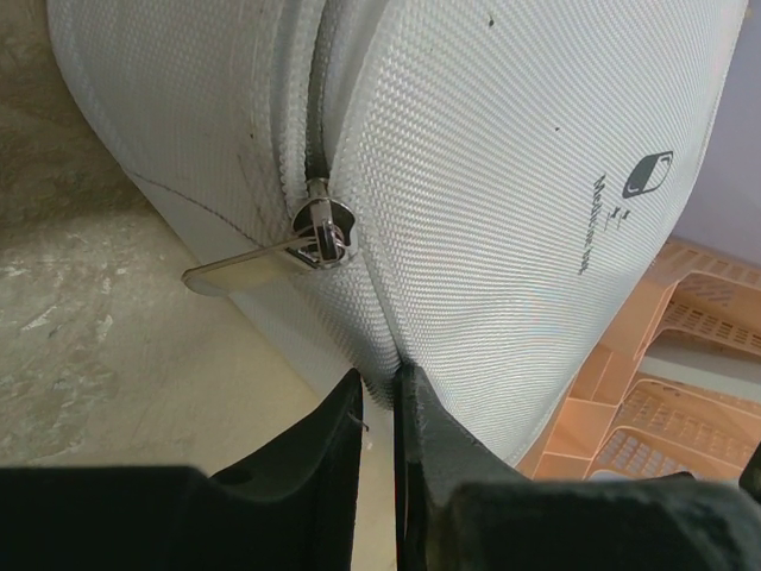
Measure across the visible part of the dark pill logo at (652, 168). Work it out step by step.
True size ≈ 2.1 cm
Edges: (634, 197), (663, 152)
Size in pixels = √((663 − 634)² + (197 − 152)²) = 54 px
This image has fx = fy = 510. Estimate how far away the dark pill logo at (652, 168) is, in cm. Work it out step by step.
Distance from the camera = focal length × true size / size in pixels = 510 × 2.1 / 54 = 19.8 cm
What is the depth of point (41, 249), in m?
0.134
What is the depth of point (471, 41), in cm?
11.0
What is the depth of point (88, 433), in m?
0.168
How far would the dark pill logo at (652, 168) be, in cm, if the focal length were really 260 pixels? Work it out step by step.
Distance from the camera = focal length × true size / size in pixels = 260 × 2.1 / 54 = 10.1 cm
